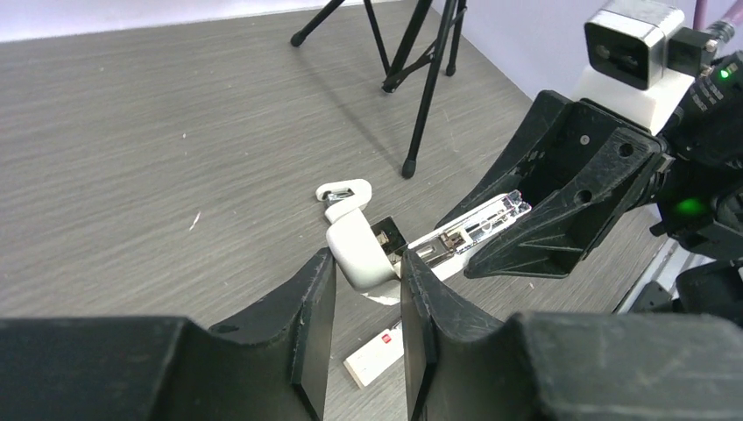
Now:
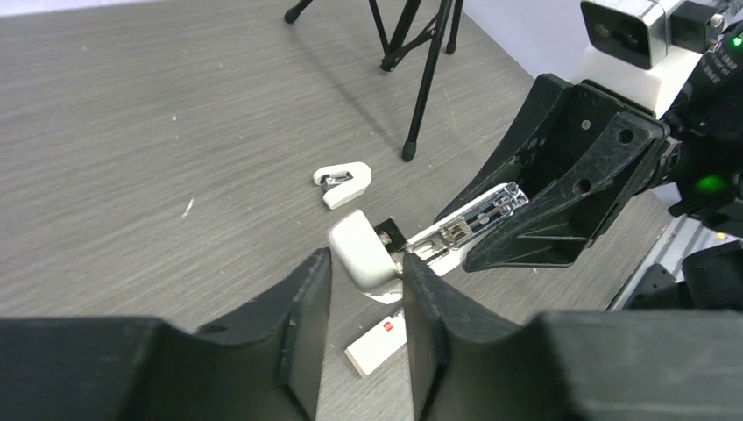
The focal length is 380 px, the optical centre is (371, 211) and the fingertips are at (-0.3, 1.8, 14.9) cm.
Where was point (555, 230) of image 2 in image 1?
[553, 240]
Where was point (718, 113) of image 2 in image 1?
[703, 139]
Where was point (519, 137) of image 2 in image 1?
[520, 149]
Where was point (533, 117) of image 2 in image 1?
[534, 130]
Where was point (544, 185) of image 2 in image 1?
[546, 195]
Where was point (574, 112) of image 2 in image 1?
[573, 128]
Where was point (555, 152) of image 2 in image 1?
[552, 166]
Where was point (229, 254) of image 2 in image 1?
[233, 266]
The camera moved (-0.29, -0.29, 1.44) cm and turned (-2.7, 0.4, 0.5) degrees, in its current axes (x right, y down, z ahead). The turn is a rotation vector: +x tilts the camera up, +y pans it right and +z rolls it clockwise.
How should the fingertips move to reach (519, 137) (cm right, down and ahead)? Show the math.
Same point in image 1: (520, 149)
Lens distortion: small
Without the rotation = (520, 149) rotated by (2.7, -0.4, -0.5) degrees = (518, 129)
Parallax in y = 129 - 137 = -8 px, too small to triangulate
Estimated depth ≈ 24.2 cm
Right of the camera = (x - centre x) × depth / focal length = (519 - 371) × 24.2 / 380 = 9.4 cm
Down from the camera = (y - centre y) × depth / focal length = (137 - 211) × 24.2 / 380 = -4.7 cm
From the fingertips = (right, down, depth) - fingertips = (9.4, -4.7, 24.2) - (-0.3, 1.8, 14.9) = (9.7, -6.5, 9.3) cm
Between the fingers? no
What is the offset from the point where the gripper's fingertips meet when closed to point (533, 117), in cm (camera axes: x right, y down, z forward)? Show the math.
Same point in image 1: (534, 130)
Lens distortion: small
Without the rotation = (534, 130) rotated by (2.7, -0.4, -0.5) degrees = (532, 110)
Parallax in y = 110 - 117 = -7 px, too small to triangulate
Estimated depth ≈ 23.8 cm
Right of the camera = (x - centre x) × depth / focal length = (533 - 371) × 23.8 / 380 = 10.1 cm
Down from the camera = (y - centre y) × depth / focal length = (117 - 211) × 23.8 / 380 = -5.9 cm
From the fingertips = (right, down, depth) - fingertips = (10.1, -5.9, 23.8) - (-0.3, 1.8, 14.9) = (10.4, -7.7, 8.9) cm
Between the fingers? no
